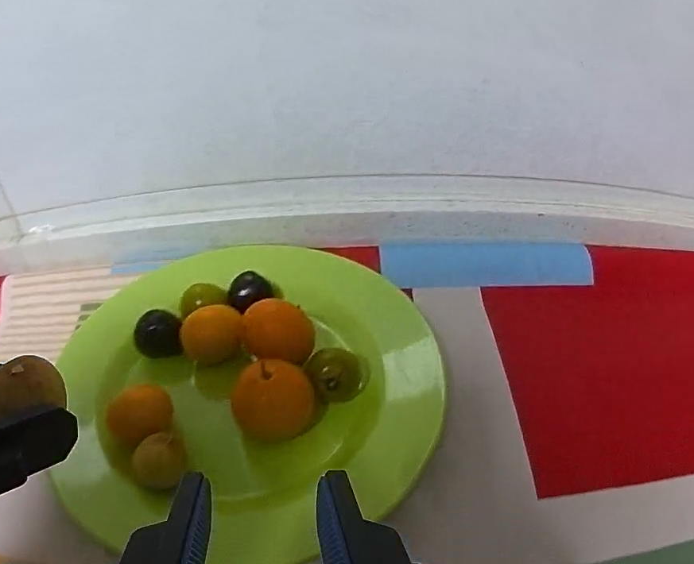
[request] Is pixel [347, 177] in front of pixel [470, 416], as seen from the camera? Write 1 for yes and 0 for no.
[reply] 0
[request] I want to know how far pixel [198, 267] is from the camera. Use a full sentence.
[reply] From the viewpoint of this photo, pixel [198, 267] is 314 millimeters away.
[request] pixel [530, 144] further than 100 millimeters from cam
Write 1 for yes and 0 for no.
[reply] 1
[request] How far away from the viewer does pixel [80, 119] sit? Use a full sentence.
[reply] The depth of pixel [80, 119] is 278 millimeters.
